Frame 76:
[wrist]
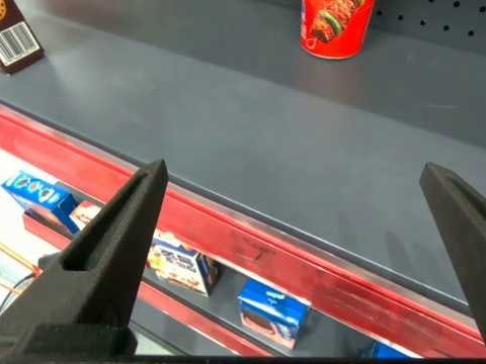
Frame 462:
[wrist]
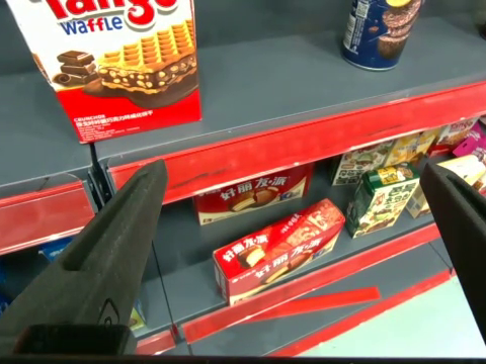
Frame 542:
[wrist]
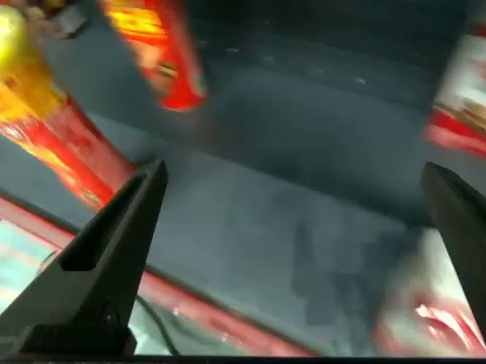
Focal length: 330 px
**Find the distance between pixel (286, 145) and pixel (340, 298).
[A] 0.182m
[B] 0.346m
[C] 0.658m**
A

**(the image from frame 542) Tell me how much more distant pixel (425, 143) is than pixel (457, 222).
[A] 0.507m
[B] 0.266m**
B

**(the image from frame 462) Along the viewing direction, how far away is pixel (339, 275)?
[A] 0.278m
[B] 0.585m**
B

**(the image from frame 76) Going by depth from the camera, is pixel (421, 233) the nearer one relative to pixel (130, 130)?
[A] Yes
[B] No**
A

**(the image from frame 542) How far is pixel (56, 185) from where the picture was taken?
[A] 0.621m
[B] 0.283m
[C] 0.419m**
C

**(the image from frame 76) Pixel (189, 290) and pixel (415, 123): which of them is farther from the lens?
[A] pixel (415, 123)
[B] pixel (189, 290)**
B

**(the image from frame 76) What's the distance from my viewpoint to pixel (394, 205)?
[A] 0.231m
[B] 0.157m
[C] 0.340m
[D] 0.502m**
A

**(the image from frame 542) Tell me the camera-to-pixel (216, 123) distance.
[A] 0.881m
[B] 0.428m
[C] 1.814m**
B

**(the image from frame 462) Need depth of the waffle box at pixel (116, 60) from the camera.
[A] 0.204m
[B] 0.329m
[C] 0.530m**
A

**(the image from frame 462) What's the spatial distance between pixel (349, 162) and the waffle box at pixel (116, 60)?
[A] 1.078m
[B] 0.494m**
B

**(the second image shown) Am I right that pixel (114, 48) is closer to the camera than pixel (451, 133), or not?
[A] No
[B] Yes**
B

